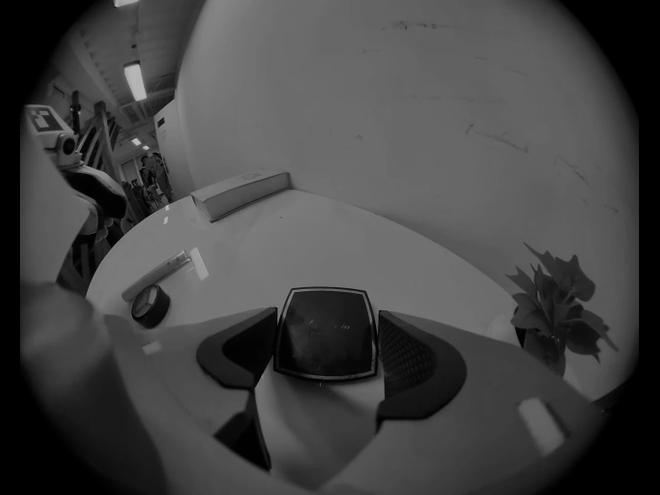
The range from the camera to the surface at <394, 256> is 171mm.
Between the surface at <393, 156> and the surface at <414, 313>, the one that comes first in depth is the surface at <414, 313>.
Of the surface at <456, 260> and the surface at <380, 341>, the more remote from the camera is the surface at <456, 260>.
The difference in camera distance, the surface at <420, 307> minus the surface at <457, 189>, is -42mm.
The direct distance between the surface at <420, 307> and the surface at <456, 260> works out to 106mm.
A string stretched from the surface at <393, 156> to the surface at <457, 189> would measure 106mm.
